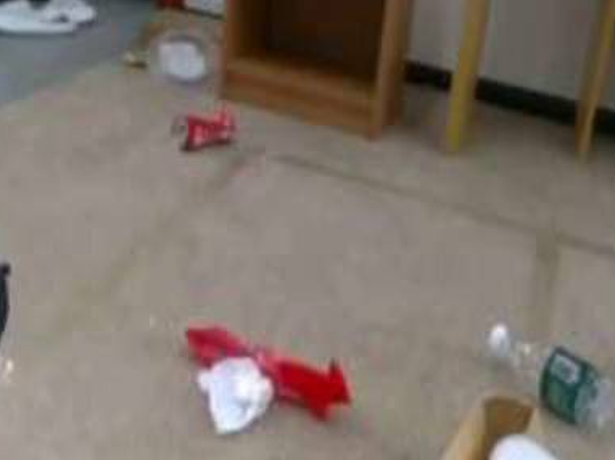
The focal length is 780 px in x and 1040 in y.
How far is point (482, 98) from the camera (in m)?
2.150
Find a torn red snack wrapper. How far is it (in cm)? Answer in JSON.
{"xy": [300, 383], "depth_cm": 95.0}
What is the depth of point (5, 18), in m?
2.127
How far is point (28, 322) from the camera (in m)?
1.045
